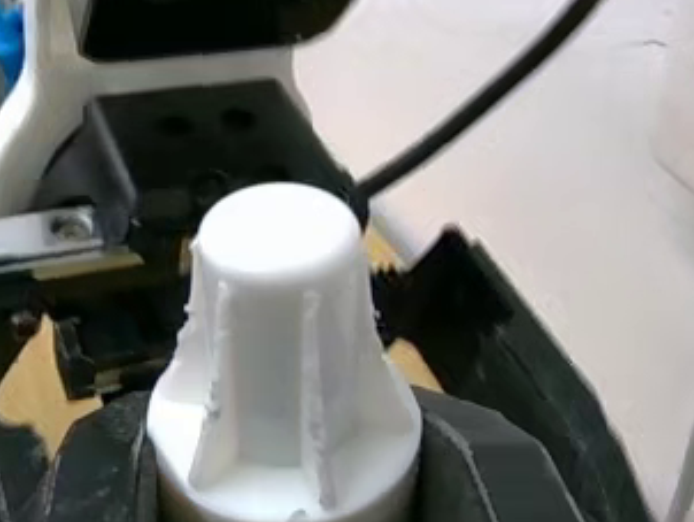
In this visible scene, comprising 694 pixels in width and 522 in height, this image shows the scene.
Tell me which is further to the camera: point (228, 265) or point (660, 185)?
point (660, 185)

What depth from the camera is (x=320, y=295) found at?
0.075 metres

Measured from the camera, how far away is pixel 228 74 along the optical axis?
157 mm

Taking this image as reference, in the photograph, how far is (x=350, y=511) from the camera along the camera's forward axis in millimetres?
79

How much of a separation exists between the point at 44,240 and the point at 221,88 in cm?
4.1

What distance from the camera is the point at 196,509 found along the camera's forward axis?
7.8 cm

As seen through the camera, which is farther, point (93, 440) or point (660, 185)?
point (660, 185)

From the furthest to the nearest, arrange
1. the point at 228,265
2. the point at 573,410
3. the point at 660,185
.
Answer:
1. the point at 660,185
2. the point at 573,410
3. the point at 228,265

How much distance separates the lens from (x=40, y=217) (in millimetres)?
143

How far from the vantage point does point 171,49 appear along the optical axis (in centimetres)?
14.2

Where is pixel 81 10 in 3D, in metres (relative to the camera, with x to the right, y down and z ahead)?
(-0.038, -0.036, 0.127)

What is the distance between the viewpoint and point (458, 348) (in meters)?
0.154

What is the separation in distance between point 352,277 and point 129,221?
68 mm

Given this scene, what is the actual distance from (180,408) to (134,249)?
0.062 m

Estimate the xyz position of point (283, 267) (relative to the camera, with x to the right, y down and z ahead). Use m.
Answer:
(-0.005, 0.001, 0.075)

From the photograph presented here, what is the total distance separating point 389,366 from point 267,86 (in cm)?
8.8

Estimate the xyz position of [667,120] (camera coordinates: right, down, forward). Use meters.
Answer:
(0.093, -0.041, 0.286)

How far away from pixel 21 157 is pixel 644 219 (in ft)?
0.825

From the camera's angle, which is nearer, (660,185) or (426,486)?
(426,486)

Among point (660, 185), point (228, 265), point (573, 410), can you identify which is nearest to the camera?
point (228, 265)

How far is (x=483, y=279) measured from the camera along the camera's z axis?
14.9 centimetres

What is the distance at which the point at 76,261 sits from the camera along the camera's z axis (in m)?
0.139

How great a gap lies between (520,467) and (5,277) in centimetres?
8.9
